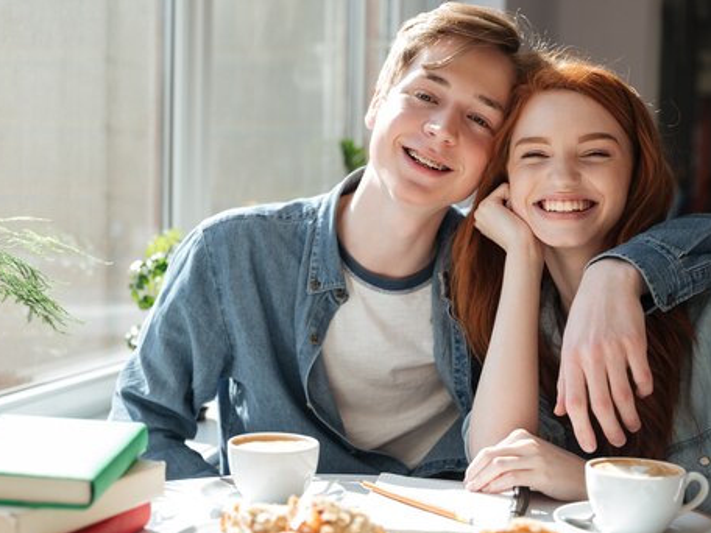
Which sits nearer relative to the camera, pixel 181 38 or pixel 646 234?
pixel 646 234

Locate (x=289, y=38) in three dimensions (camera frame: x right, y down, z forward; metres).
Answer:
(-0.18, -0.61, 2.86)

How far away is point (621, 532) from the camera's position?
3.54 ft

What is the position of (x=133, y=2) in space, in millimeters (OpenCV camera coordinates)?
(-454, -540, 2163)

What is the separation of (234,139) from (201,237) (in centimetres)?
97

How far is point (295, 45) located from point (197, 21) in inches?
25.1

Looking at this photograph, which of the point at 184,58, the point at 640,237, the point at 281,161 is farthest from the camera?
the point at 281,161

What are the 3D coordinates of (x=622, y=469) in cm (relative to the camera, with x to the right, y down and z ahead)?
(27, 21, 111)

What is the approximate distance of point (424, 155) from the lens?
5.26 ft

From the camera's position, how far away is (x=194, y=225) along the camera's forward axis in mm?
2343

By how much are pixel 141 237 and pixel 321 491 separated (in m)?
1.11

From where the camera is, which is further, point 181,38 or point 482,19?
point 181,38

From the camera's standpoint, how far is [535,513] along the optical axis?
1.23 meters

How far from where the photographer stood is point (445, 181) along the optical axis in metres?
1.61

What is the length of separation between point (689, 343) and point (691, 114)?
955cm

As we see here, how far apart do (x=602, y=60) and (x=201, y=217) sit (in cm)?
218

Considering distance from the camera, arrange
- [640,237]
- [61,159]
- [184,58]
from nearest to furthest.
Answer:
[640,237] < [61,159] < [184,58]

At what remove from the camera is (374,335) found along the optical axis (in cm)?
165

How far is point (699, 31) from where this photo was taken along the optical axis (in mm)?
12431

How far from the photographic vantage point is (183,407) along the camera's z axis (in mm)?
1582

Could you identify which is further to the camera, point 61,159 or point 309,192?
point 309,192

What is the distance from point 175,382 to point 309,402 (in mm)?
203

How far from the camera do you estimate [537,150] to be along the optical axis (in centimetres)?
155
